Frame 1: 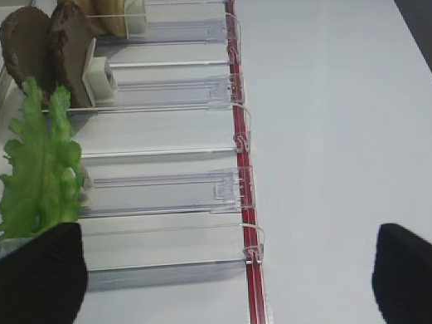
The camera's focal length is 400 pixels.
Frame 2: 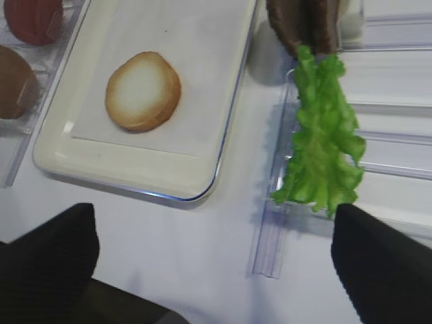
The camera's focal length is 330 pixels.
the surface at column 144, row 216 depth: 34.2 centimeters
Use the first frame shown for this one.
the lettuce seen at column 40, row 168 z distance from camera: 25.7 centimeters
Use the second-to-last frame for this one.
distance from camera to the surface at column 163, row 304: 28.2 centimeters
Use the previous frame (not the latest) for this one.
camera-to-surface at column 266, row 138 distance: 36.8 centimeters
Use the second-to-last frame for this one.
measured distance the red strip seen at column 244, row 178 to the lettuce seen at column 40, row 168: 15.8 centimeters
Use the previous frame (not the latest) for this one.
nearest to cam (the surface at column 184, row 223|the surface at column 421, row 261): the surface at column 421, row 261
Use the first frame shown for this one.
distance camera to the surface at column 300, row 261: 29.6 centimeters
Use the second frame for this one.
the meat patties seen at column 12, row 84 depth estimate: 43.7 centimeters
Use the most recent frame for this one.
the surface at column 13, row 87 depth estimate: 43.8 centimeters
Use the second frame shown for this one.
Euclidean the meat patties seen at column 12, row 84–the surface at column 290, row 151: 37.3 centimeters
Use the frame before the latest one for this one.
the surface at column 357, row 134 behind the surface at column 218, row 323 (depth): 9.5 centimeters
